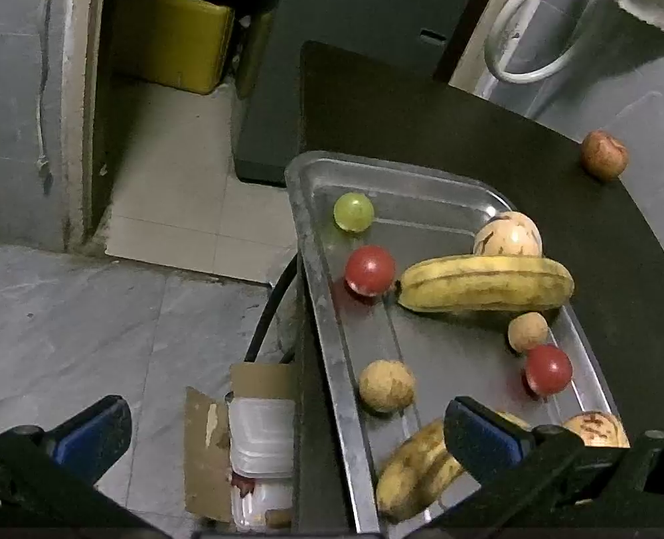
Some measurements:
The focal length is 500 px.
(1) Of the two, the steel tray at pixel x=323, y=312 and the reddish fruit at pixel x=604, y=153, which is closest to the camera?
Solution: The steel tray.
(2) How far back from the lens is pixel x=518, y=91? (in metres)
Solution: Approximately 0.867 metres.
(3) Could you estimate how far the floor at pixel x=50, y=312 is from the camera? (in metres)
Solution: Approximately 1.001 metres.
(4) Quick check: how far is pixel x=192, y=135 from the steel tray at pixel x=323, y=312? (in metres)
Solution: Approximately 1.457 metres.
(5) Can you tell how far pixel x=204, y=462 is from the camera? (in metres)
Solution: Approximately 0.657 metres.
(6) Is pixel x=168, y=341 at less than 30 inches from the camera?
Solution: No.
